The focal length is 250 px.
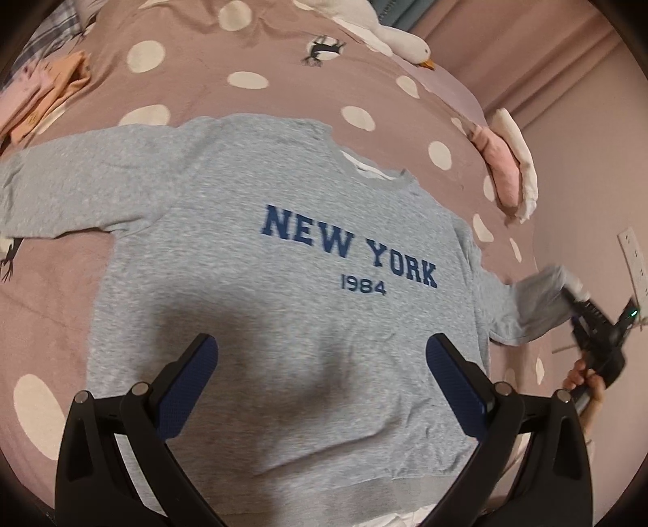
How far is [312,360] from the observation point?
18.0 centimetres

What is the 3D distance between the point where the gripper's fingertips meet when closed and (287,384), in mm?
68

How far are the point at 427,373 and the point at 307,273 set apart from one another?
16.0 centimetres

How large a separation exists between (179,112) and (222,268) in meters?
0.213

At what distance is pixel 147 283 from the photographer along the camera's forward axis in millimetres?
147

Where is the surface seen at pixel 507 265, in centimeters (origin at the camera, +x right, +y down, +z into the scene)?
(39.5, 0.2, 43.4)

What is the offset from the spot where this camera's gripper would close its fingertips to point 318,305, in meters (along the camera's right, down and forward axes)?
(-0.006, -0.001, 0.074)

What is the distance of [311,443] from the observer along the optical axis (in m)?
0.151

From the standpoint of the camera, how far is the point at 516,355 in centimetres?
33.6

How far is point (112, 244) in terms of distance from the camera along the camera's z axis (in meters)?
0.143

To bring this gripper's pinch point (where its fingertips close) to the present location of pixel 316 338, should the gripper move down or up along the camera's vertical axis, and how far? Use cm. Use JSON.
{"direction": "down", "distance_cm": 2.3}

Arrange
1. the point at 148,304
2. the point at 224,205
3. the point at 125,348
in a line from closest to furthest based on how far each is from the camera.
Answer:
1. the point at 125,348
2. the point at 148,304
3. the point at 224,205

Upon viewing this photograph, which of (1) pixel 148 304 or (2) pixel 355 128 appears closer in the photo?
(1) pixel 148 304

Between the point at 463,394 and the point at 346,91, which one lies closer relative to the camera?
the point at 463,394

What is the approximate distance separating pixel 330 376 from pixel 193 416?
0.354 feet

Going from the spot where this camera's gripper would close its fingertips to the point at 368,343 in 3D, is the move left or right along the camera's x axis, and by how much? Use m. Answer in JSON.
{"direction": "right", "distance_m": 0.038}

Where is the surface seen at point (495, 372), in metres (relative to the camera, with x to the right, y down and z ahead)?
(0.263, 0.165, 0.289)

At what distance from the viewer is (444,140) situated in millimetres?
449

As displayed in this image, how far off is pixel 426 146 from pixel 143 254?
499 millimetres

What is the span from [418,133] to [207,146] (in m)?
0.406

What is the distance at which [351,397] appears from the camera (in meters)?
0.180

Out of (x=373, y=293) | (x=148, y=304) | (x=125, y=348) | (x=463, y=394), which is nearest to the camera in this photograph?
(x=463, y=394)

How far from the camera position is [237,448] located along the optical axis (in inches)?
5.03

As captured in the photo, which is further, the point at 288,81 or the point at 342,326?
the point at 288,81

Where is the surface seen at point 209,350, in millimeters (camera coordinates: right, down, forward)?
(-51, 37, 96)

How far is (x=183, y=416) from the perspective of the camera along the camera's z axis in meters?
0.067

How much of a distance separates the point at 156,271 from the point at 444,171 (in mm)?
506
